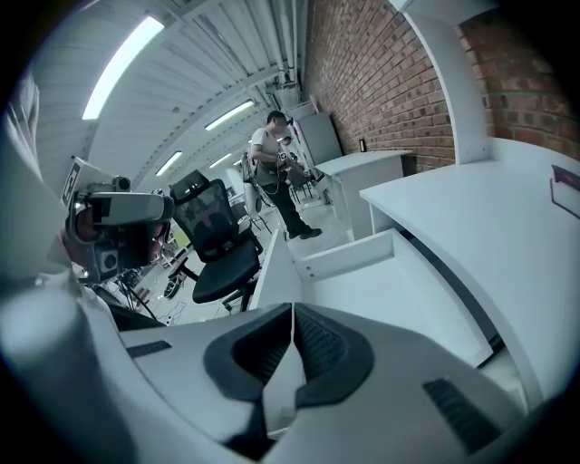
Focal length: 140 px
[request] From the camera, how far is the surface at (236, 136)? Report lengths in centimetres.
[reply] about 327 centimetres
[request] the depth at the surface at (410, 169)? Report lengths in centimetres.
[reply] about 81 centimetres
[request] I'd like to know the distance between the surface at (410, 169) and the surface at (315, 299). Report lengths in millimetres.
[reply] about 1172 millimetres
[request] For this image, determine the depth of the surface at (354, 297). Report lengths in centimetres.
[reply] about 32 centimetres
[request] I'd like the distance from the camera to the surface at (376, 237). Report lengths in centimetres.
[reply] about 34 centimetres
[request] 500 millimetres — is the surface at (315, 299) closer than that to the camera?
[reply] yes
